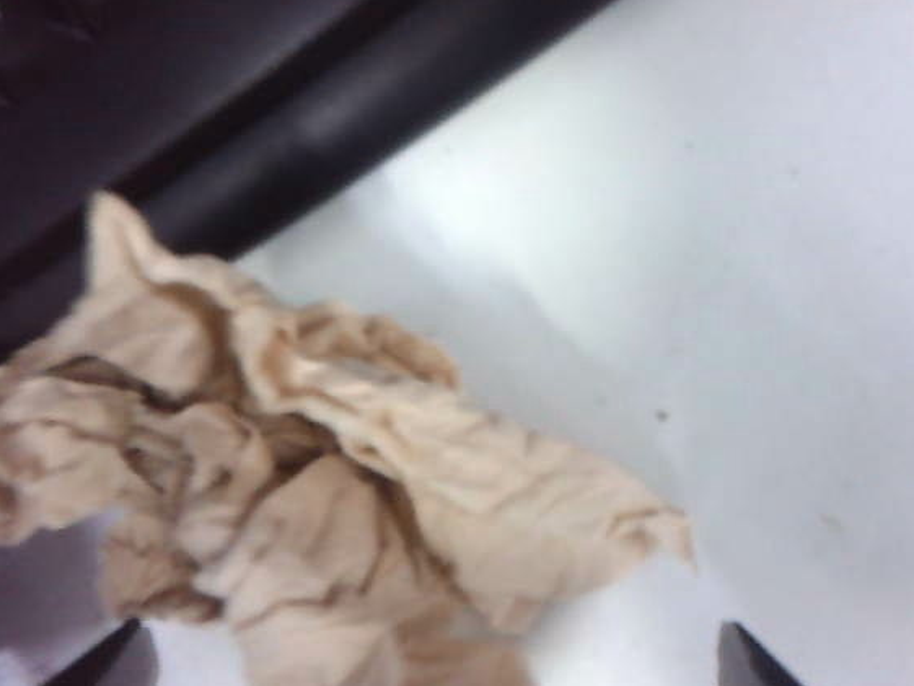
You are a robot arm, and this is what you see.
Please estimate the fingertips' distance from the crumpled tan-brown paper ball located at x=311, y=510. 23 millimetres
